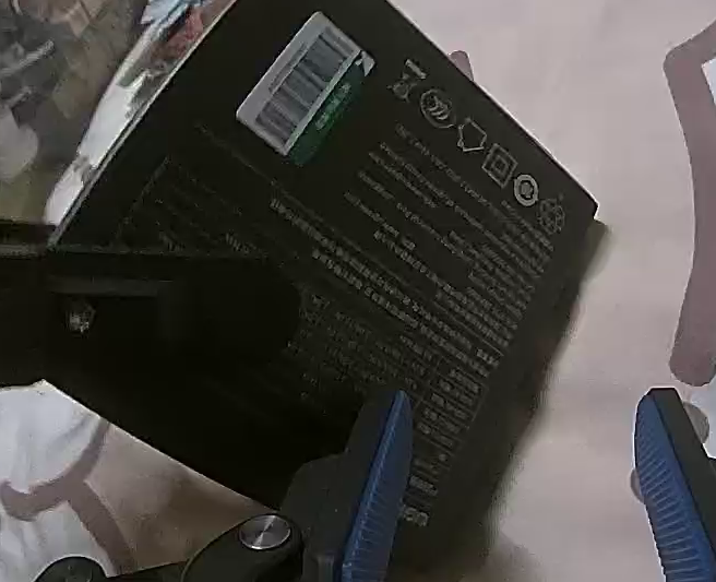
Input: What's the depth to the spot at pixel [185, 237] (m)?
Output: Roughly 0.111 meters from the viewpoint.
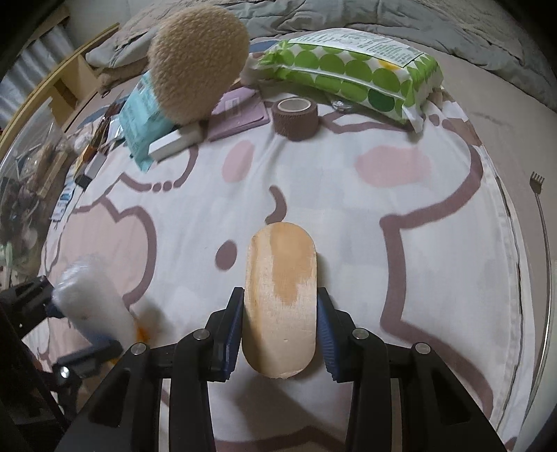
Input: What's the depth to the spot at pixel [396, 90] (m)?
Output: Roughly 0.126 meters from the viewpoint.
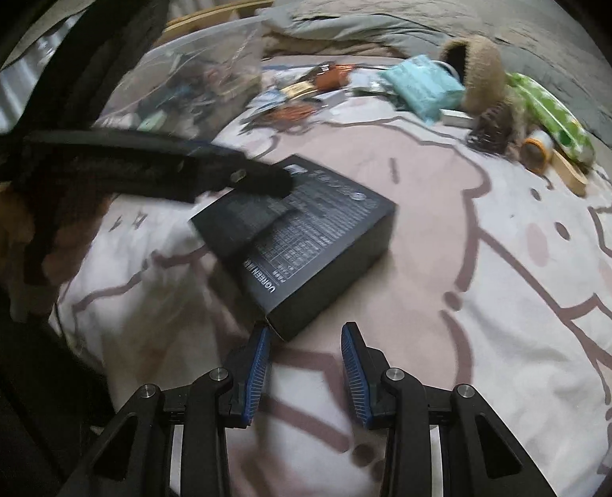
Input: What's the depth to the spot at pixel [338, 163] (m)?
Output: Roughly 0.248 meters from the viewpoint.
